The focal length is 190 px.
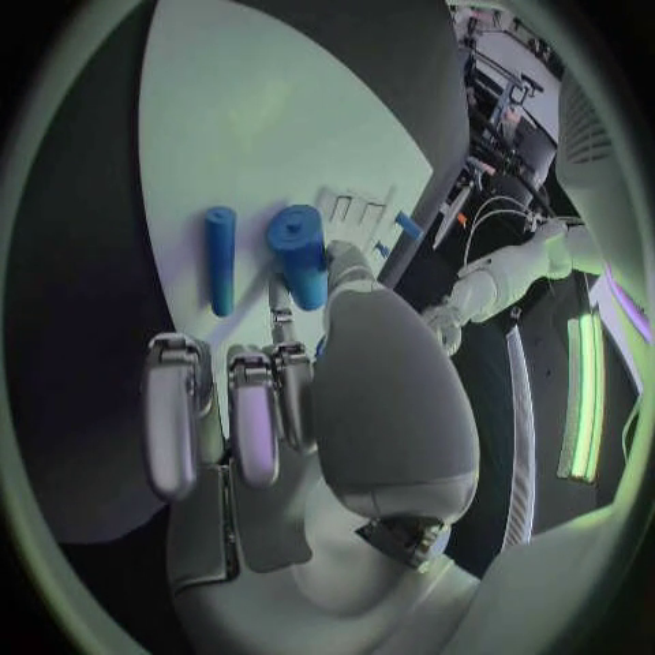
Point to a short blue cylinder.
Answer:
(300,254)

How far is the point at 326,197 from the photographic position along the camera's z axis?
0.123 metres

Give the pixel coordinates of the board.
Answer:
[246,123]

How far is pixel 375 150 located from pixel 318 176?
0.068 metres

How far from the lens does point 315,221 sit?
0.102 metres

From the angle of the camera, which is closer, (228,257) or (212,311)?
(228,257)

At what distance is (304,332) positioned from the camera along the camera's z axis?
26.0 cm

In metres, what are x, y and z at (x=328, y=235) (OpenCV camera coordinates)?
(0.004, -0.060, 0.143)

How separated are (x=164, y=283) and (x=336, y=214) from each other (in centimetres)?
12.0

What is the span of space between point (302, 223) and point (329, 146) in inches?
1.85

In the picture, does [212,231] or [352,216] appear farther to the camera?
[352,216]

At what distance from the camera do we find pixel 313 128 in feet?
0.265

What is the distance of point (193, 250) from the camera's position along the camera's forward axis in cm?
7.6

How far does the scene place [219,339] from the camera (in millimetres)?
130

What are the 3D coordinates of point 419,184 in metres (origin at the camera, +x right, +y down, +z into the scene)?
(0.163, -0.192, 0.250)

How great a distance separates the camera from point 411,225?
0.230 m

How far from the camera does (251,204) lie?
87 millimetres

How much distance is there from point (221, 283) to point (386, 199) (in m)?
0.203

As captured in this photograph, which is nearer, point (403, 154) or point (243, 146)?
point (243, 146)
